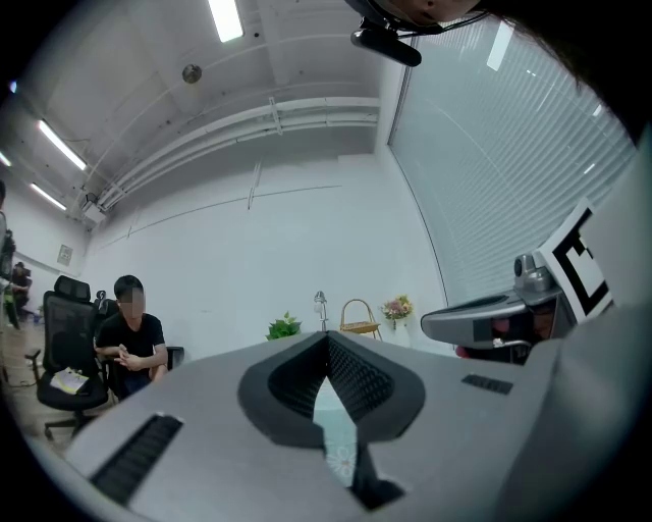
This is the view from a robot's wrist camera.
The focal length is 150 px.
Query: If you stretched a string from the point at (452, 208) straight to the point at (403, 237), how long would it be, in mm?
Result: 505 mm.
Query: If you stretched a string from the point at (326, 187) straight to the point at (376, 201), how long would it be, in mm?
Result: 484 mm.
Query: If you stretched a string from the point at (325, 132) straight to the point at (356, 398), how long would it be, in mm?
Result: 2387 mm.
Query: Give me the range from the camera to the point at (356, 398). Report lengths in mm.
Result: 67 mm.
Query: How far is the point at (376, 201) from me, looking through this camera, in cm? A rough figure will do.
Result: 130 cm.
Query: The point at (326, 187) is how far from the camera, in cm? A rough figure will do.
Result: 138 cm.
